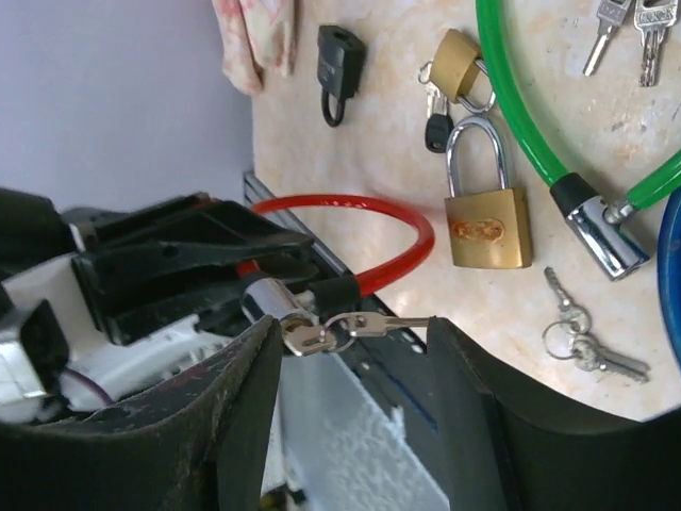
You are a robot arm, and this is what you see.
**Which one is farther, camera-wise: the brass padlock at (487, 217) or the key at (653, 34)?**
brass padlock

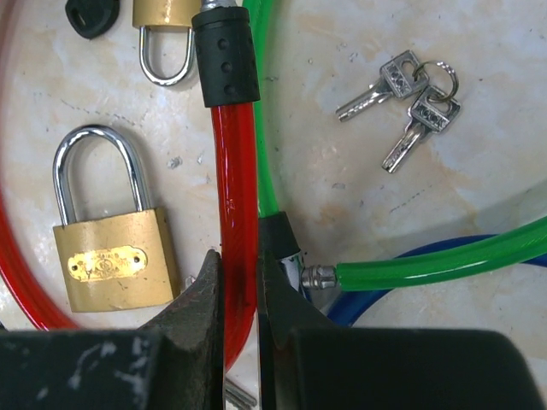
**Which one is farther, camera-wise: the key at (430, 121) or the brass padlock at (113, 248)?**
brass padlock

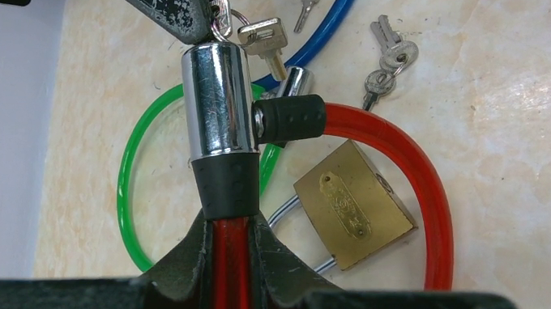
**Which one is farther, camera-wise: the brass padlock at (358, 214) or the key at (262, 38)?**
brass padlock

